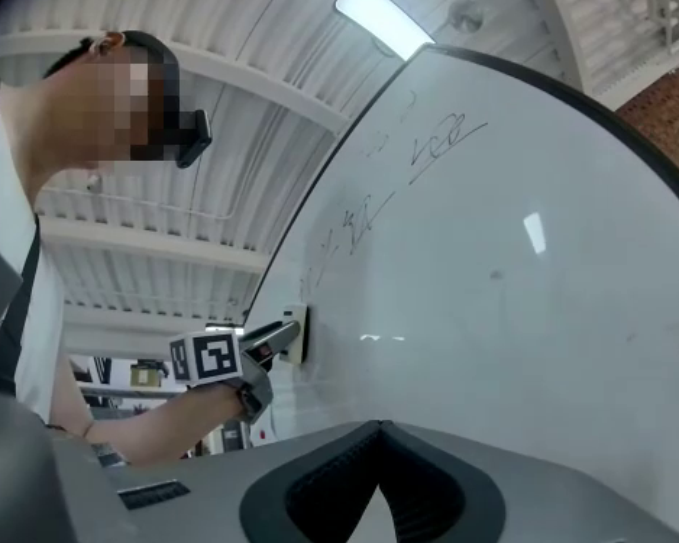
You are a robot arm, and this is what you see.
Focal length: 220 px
[request] Please determine how far apart the surface at column 242, row 258 and the surface at column 225, row 238 are.
A) 10.6 inches B) 22.4 inches C) 5.0 inches D) 47.4 inches
[reply] A)
[request] Camera-to-surface at column 561, row 449 range?
A) 2.6 inches B) 4.1 inches
[reply] A)
[request] I'm trying to tell which is farther from the camera, the surface at column 242, row 258 or the surface at column 291, row 378.
A) the surface at column 291, row 378 B) the surface at column 242, row 258
[reply] B)
[request] What's the additional depth of the surface at column 385, row 149 compared with the surface at column 416, row 283?
A) 4.2 inches B) 2.0 inches C) 9.1 inches D) 0.9 inches
[reply] A)
[request] What's the depth to the surface at column 225, row 238?
A) 86.1 inches B) 126.5 inches
[reply] A)
